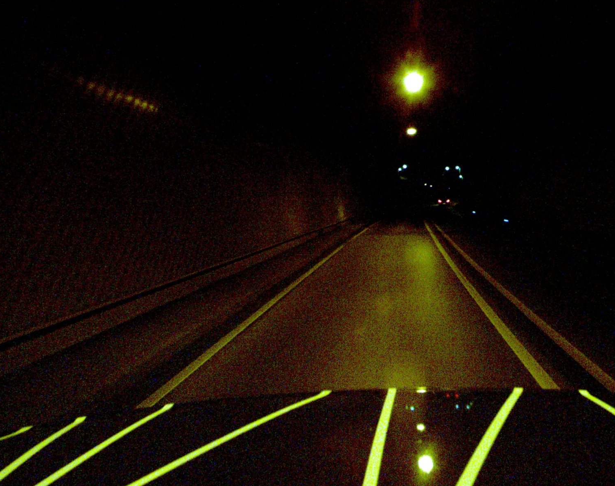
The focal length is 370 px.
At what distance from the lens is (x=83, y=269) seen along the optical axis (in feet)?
15.4

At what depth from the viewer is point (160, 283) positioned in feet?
19.4

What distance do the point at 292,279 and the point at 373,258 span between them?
296 centimetres

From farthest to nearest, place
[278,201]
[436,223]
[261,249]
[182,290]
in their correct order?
[436,223]
[278,201]
[261,249]
[182,290]

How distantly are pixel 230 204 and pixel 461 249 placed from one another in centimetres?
626

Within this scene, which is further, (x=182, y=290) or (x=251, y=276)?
(x=251, y=276)

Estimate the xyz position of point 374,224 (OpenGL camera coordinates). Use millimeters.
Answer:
(4068, 1057, -22418)

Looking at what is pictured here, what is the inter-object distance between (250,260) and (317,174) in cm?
721

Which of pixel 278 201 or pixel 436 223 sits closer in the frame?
pixel 278 201

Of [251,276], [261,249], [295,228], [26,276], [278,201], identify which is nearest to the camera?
[26,276]

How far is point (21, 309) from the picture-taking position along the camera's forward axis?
160 inches

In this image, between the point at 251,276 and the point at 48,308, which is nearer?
the point at 48,308

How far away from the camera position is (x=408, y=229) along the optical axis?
1694cm

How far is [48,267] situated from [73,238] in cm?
37

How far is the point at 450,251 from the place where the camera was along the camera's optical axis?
9.94m

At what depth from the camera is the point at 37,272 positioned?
4.19m

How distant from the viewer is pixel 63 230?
14.7ft

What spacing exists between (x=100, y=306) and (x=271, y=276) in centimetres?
375

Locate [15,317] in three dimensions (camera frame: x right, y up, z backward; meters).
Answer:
(-2.46, -0.61, -4.02)

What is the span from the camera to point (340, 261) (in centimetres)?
1033

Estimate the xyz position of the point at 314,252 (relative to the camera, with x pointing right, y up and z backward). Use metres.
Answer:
(0.27, -0.28, -11.26)

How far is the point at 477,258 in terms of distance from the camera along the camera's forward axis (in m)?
8.47

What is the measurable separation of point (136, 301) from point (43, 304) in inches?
47.4
